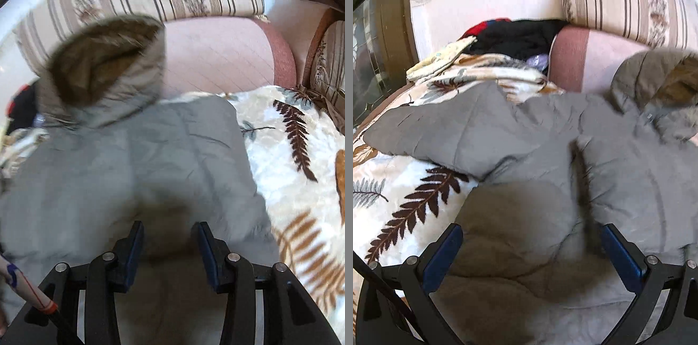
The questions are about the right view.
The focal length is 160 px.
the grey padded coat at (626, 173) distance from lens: 127 mm
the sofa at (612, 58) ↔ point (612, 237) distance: 454 mm
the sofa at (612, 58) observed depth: 314 mm
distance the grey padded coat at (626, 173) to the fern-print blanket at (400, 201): 273 mm
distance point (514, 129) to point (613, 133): 157 mm
